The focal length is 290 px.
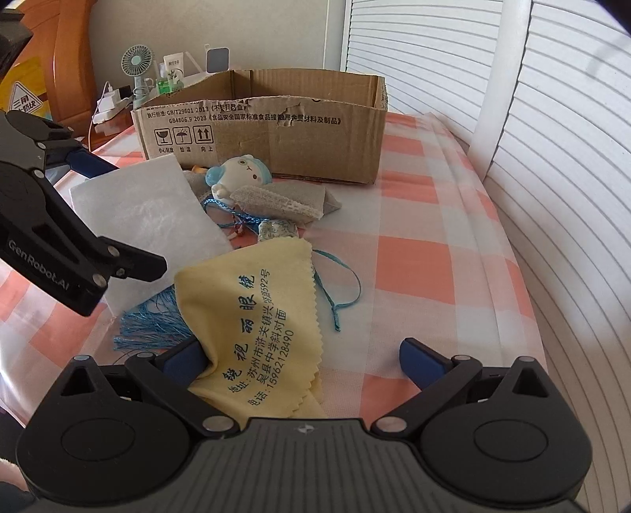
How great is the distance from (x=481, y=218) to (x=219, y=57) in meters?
0.772

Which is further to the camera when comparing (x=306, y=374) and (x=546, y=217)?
(x=546, y=217)

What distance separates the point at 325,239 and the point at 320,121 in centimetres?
10.1

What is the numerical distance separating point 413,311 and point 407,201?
0.397 feet

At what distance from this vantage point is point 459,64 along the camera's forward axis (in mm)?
365

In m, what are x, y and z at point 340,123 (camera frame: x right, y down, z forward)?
(0.029, -0.121, 0.219)

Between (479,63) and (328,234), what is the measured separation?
1.364ft

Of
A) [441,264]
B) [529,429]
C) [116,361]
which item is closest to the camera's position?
[529,429]

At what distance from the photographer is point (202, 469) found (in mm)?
42

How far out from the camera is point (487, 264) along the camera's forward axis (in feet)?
0.646

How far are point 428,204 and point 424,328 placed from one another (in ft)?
0.445

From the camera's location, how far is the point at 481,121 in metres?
0.323

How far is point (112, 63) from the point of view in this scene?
0.670 m

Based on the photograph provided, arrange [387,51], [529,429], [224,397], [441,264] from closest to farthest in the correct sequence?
[529,429], [224,397], [441,264], [387,51]

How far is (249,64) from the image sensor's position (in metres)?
0.841

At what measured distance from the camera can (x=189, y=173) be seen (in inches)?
9.78

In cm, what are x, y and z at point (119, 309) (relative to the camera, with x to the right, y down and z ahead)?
(-11.7, 2.5, 15.8)

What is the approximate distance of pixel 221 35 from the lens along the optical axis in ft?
2.401

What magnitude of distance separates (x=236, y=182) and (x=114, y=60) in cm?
103.1

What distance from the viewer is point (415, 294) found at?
6.97 inches

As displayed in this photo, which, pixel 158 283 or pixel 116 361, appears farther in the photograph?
pixel 158 283

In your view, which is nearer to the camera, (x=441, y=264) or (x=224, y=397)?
(x=224, y=397)

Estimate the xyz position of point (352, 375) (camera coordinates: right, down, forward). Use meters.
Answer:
(0.024, 0.053, 0.141)
